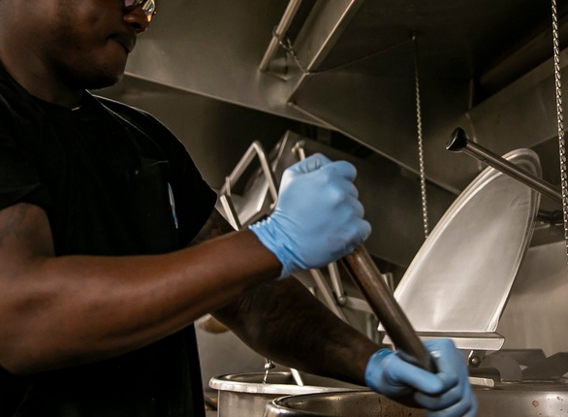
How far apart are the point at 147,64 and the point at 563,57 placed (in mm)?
1478

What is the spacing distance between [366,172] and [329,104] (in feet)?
1.50

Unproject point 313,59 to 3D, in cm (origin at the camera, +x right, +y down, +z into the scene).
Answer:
(8, -42, 232)

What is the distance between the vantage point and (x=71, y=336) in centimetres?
84

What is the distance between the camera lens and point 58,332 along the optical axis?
838 mm

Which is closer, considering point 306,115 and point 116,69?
point 116,69

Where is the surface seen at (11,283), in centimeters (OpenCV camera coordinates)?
(-28, 8, 84)

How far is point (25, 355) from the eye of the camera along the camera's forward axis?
2.78 ft

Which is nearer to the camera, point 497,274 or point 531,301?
point 497,274

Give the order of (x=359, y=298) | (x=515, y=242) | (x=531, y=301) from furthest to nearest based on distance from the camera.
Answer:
1. (x=359, y=298)
2. (x=531, y=301)
3. (x=515, y=242)

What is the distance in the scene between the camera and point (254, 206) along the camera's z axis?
9.70ft

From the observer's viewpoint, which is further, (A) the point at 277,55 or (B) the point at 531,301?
(A) the point at 277,55

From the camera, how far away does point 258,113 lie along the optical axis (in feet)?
11.6

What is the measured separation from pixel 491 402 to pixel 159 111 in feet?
8.04

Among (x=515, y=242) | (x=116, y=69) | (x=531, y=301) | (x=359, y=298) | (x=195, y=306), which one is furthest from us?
(x=359, y=298)

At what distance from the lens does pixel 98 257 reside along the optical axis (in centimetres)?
88

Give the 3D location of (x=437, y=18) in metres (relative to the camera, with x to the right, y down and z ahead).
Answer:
(0.38, -0.47, 2.03)

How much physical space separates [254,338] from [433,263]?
0.78m

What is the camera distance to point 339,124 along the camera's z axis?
2.61 meters

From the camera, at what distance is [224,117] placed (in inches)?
137

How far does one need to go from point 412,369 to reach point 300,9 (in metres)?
2.19

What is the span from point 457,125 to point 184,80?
0.96 metres

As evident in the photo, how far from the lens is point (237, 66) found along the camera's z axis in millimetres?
2859
